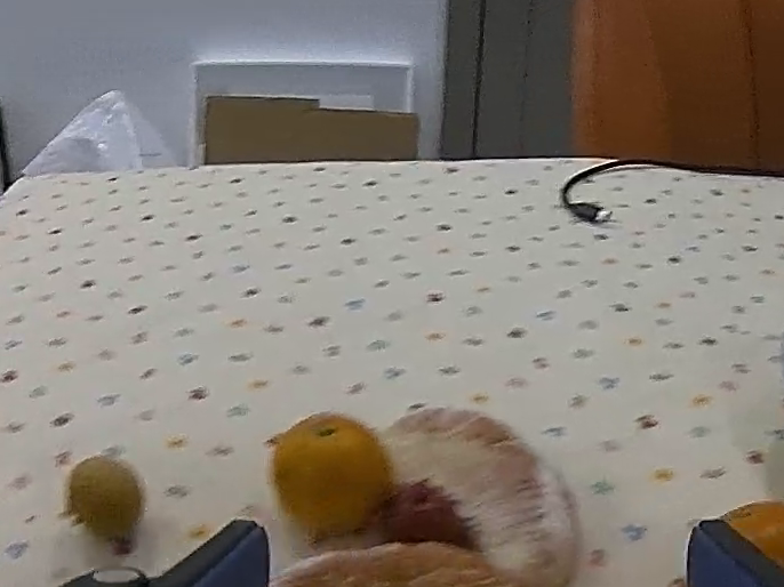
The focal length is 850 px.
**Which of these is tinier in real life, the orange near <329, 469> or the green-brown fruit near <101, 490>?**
the green-brown fruit

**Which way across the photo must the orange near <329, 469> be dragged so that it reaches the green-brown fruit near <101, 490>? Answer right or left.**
left

